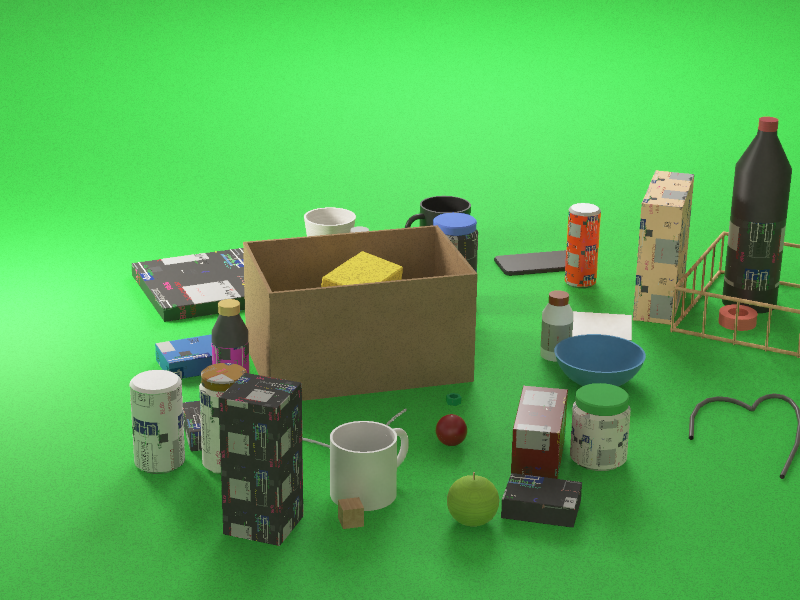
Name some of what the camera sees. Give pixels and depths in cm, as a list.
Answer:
- box (185, 355): 237.0 cm
- jar (600, 427): 209.7 cm

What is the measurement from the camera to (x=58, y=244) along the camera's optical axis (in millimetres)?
2844

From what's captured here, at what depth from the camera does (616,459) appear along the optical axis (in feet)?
6.960

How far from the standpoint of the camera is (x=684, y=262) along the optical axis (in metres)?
2.645

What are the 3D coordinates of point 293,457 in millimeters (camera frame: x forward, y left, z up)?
(1950, 128, -189)

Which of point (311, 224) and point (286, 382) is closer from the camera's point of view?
point (286, 382)

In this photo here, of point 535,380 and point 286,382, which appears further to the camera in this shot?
point 535,380

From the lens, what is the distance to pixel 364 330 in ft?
7.503

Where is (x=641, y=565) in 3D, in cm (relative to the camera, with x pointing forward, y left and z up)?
(192.2, -28.6, -31.5)

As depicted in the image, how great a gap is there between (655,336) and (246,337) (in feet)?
2.163

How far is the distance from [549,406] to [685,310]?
1.790ft

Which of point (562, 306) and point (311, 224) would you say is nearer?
point (562, 306)

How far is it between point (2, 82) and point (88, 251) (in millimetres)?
1118

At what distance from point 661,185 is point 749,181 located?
13.8cm

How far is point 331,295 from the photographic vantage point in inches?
88.66

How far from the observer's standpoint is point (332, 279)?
91.21 inches

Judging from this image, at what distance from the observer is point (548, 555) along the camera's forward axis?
6.364ft

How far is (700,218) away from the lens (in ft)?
9.857
